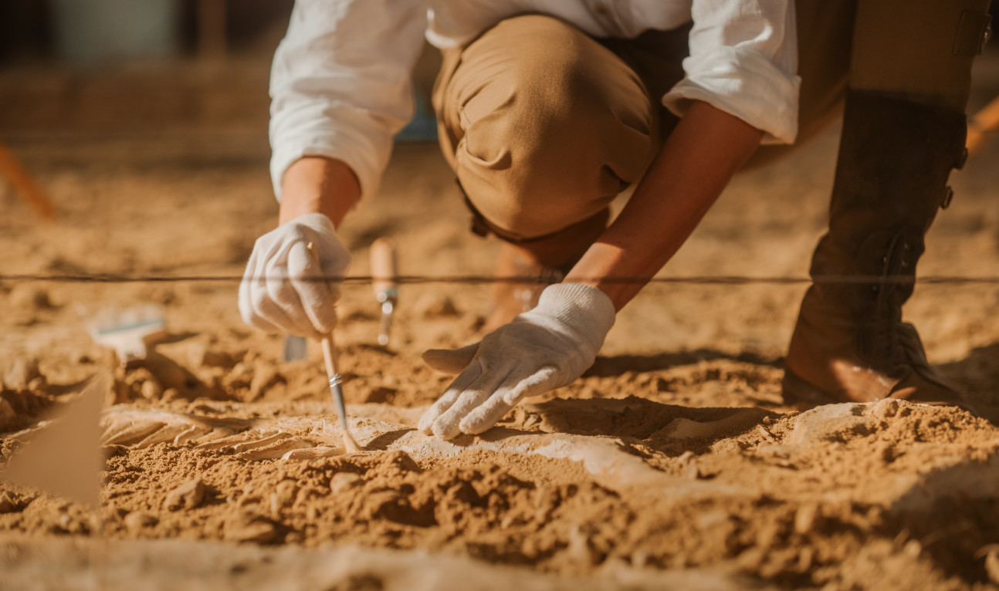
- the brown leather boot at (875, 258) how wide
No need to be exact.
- 4 inches
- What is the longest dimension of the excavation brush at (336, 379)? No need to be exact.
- 8 inches
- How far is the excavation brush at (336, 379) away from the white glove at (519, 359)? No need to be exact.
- 7 inches
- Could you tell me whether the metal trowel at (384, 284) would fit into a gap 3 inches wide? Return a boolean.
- True
